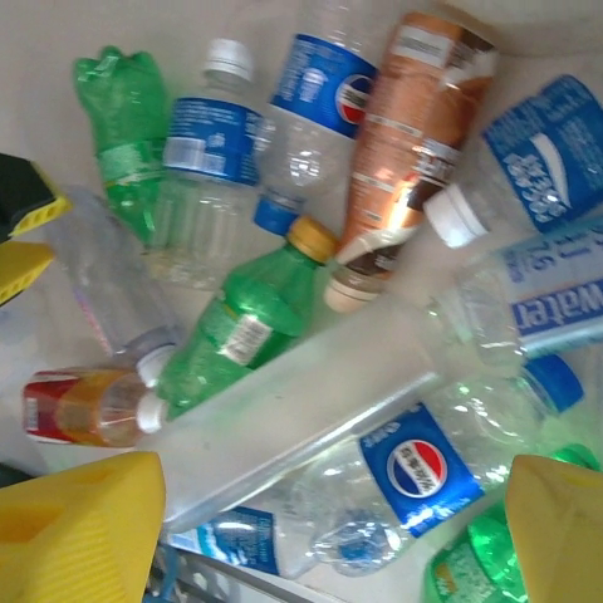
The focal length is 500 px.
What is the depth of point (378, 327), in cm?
26.4
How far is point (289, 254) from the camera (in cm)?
30.8
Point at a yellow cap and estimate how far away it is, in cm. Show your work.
Location: (310, 238)
Endpoints: (292, 223), (332, 254)
Size in pixels = √((332 − 292)² + (254 − 223)²) = 51 px
True size ≈ 3.1 cm
Depth = focal length × true size ÷ size in pixels = 500 × 3.1 ÷ 51 = 30.4 cm
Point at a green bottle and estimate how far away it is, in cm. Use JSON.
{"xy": [478, 570], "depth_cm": 23.7}
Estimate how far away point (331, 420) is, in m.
0.254
